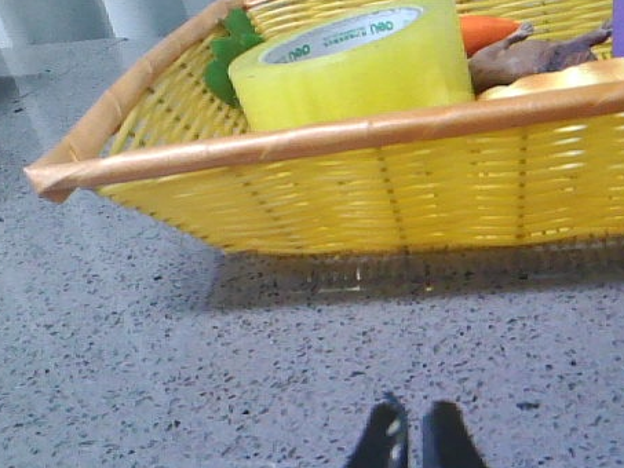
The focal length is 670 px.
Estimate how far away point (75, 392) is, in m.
0.222
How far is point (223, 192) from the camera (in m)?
0.225
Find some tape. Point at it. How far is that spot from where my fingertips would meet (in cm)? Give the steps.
Where the fingertips would meet: at (410, 451), depth ≈ 11.7 cm
Tape: at (387, 58), depth ≈ 28.6 cm
Ahead = object depth − fingertip depth = 28.6 − 11.7 = 16.9 cm
Right of the fingertips ≈ -0.9 cm
Down from the fingertips ≈ -12.0 cm
Total distance = √(ahead² + right² + down²) = √(16.9² + (-0.9)² + (-12.0)²) = 20.7 cm
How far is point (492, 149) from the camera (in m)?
0.206
